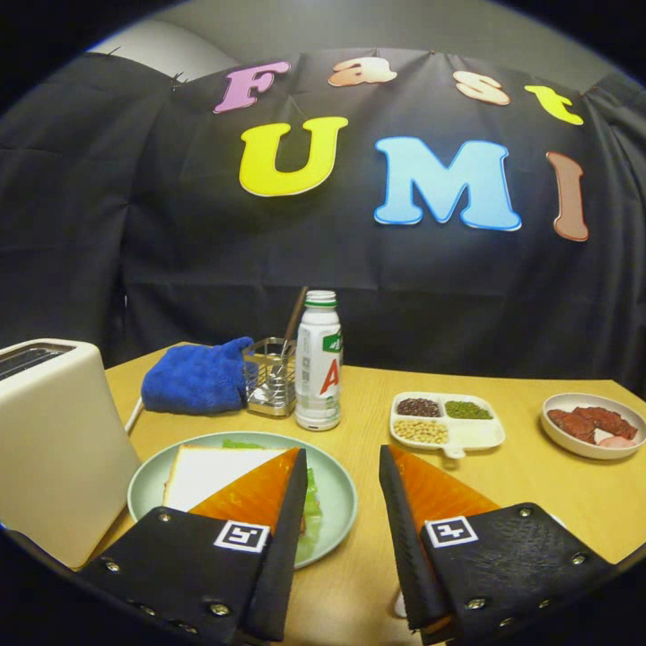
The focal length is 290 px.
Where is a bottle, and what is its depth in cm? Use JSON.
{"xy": [318, 360], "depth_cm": 35.5}
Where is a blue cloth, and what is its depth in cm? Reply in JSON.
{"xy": [197, 377], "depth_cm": 40.1}
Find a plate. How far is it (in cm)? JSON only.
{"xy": [335, 502], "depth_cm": 21.9}
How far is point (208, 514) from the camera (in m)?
0.074
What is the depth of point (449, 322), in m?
0.647
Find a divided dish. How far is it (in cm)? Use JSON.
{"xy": [469, 435], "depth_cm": 34.0}
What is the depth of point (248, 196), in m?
0.676
